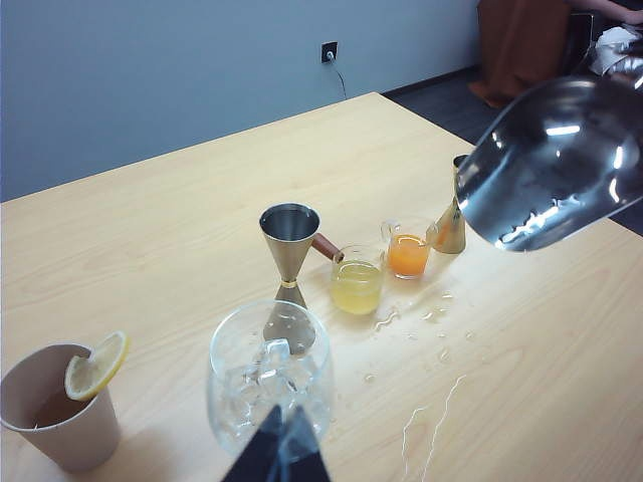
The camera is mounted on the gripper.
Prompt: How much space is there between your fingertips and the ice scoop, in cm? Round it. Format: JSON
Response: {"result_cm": 27}

